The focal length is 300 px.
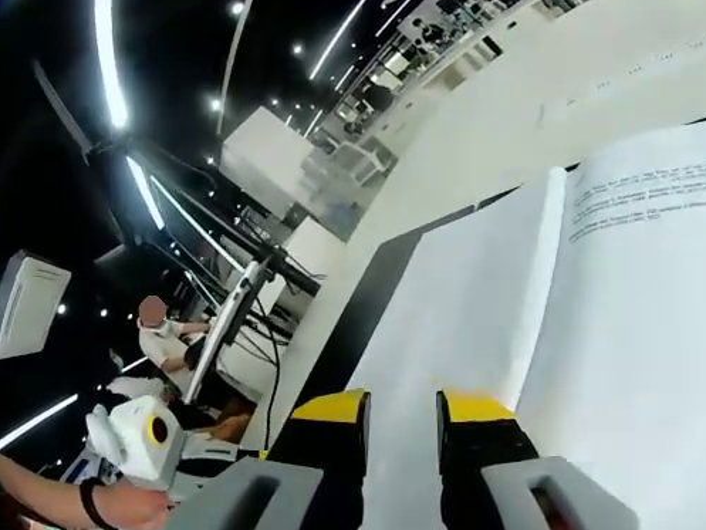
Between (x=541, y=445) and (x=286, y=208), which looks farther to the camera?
(x=286, y=208)

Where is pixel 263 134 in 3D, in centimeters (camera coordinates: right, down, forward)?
(-147.4, -204.4, 430.8)

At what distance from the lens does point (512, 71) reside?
1.506 feet

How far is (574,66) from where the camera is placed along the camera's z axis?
10.05 inches

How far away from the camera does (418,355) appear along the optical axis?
0.210 meters

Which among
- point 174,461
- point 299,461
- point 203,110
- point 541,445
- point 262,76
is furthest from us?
point 262,76

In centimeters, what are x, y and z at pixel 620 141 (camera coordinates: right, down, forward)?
(17.7, -8.7, 13.0)

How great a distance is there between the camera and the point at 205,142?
3942mm

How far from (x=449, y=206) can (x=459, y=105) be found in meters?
0.455

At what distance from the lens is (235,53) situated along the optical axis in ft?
8.681

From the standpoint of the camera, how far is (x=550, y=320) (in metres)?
0.123

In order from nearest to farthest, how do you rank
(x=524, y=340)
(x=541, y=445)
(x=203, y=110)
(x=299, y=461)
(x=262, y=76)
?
(x=299, y=461), (x=541, y=445), (x=524, y=340), (x=203, y=110), (x=262, y=76)

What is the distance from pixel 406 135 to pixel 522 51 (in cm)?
208.5

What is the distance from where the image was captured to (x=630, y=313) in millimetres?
84

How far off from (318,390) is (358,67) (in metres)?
5.419

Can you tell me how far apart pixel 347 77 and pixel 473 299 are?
5.407m

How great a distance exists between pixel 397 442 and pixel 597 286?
150mm

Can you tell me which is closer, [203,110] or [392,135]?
[392,135]

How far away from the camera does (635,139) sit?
11.8 centimetres

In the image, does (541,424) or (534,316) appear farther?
(534,316)

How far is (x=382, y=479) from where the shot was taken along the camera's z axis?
0.153 m

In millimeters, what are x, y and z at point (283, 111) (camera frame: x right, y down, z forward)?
(-1272, -2607, 4599)

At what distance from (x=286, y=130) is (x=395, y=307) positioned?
190.67 inches
